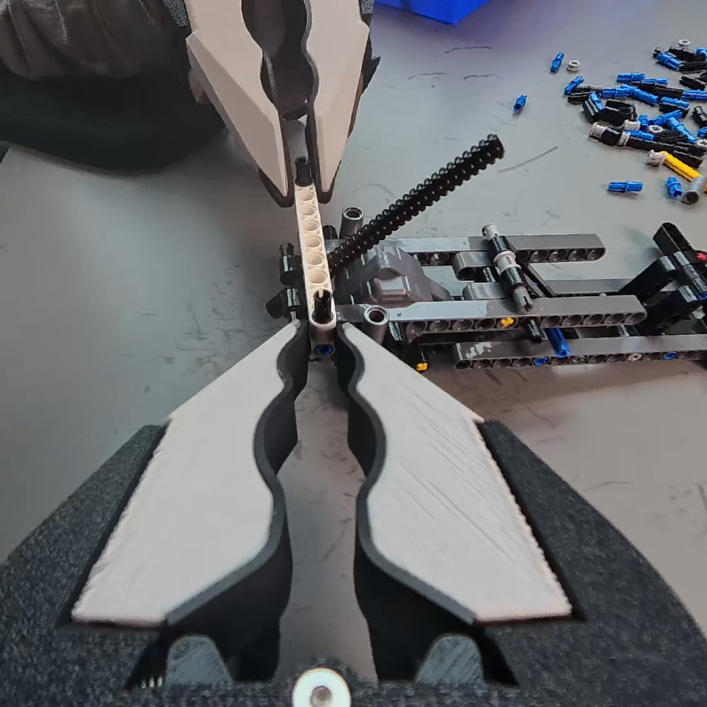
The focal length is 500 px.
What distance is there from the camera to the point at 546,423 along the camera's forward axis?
200 mm

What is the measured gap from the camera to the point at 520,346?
19.5 cm

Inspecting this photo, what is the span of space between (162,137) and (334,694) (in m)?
0.308

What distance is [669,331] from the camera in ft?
0.720

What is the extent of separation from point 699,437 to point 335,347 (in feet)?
0.497

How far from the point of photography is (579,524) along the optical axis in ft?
0.251

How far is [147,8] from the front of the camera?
0.257 meters

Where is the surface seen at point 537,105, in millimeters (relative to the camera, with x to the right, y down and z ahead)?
(117, -157, 337)

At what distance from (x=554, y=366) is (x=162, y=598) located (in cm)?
19.0

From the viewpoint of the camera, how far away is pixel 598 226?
10.58 inches

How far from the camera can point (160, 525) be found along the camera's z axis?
0.073 metres

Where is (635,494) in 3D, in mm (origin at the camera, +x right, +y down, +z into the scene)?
(100, 52, 183)

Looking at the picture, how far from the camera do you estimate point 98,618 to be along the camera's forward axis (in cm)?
6.0

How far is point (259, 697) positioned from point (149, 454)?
48 mm

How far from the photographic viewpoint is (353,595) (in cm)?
16.1

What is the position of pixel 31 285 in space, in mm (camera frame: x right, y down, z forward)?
(-159, -32, 240)
